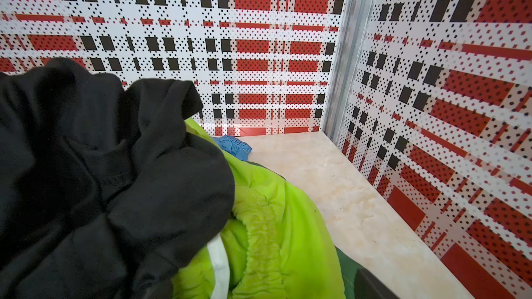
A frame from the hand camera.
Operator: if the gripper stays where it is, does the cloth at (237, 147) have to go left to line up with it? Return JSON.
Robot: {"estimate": false}
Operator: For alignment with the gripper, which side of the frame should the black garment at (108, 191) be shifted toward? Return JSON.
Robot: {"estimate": "right"}
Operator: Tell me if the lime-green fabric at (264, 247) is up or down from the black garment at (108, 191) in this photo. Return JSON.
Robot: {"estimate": "down"}
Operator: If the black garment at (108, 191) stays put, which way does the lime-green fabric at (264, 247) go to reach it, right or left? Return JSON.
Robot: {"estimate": "left"}
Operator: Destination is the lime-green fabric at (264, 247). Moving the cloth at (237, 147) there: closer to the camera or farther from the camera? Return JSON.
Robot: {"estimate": "closer"}
